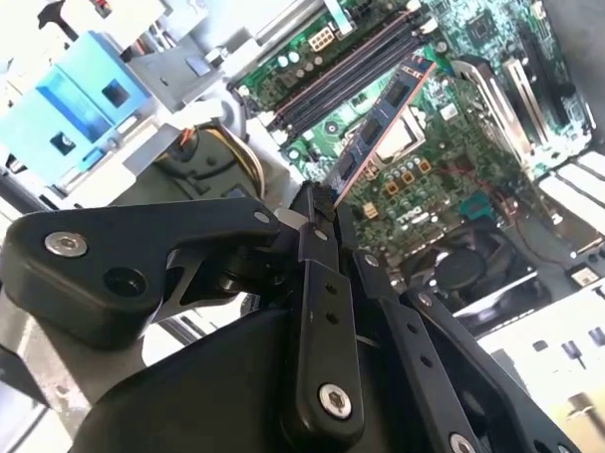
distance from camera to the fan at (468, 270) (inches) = 12.4
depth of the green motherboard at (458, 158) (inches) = 14.9
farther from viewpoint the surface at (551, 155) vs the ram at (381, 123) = surface at (551, 155)
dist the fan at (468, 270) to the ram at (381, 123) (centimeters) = 21.2
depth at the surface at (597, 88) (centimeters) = 32.1
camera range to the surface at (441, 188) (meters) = 0.394
